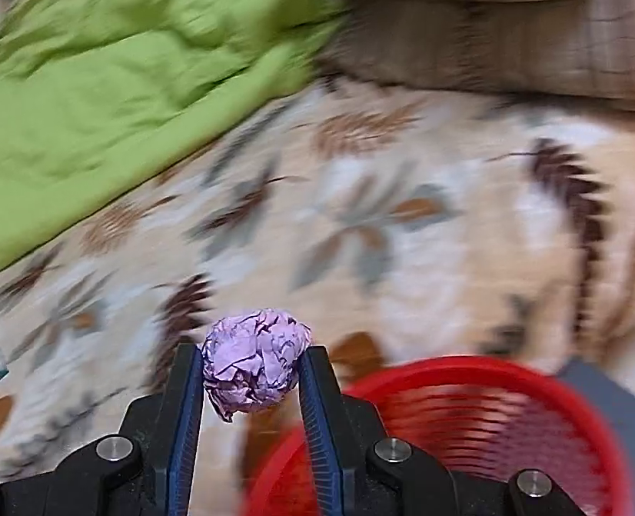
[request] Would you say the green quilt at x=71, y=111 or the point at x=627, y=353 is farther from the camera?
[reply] the green quilt at x=71, y=111
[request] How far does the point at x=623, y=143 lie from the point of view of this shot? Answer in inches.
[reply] ~14.4in
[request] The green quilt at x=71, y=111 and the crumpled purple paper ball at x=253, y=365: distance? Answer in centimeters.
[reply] ~81.3cm
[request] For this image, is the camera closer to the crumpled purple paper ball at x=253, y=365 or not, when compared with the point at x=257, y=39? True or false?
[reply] true
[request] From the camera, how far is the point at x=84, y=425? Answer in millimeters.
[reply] ~338mm
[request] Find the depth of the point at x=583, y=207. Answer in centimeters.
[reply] ~34.5cm
